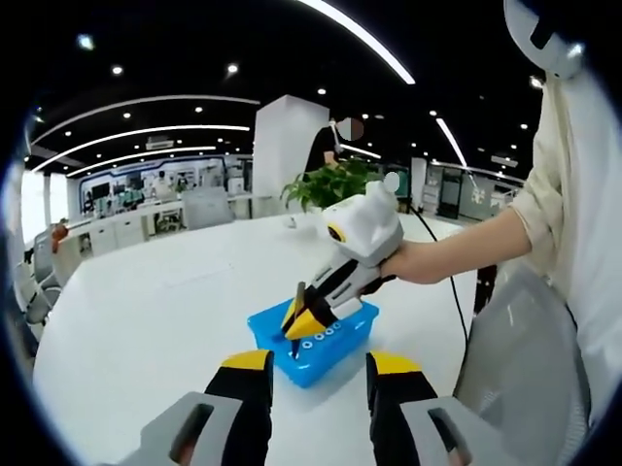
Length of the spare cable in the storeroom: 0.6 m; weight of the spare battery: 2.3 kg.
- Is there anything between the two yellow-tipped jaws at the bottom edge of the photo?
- No, the two jaws at the bottom edge are open and not gripping anything.
- Measure how far the container located at <313, 368> and the spot at pixel <448, 342> are from each other. Reply in plain English.
- The vector from the container located at <313, 368> to the spot at pixel <448, 342> has a length of 0.8 feet.
- Depth check: is the spot at pixel <239, 166> in front of the container located at <313, 368> from the camera's point of view? (Y/N)
- N.
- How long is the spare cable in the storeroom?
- 0.6 m
- The spot at pixel <448, 342> — depth? Reply in plain English.
- The spot at pixel <448, 342> appears at a camera distance of 0.9 feet.
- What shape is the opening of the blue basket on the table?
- The basket's opening is roughly rectangular.
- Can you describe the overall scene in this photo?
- A wide-angle view shows a large white table in a modern office or lab with a dark ceiling and bright strip lights. A person at the right holds a white, black and yellow gripper device over a blue basket on the table. Behind it are a leafy green plant, a white pillar and work counters.
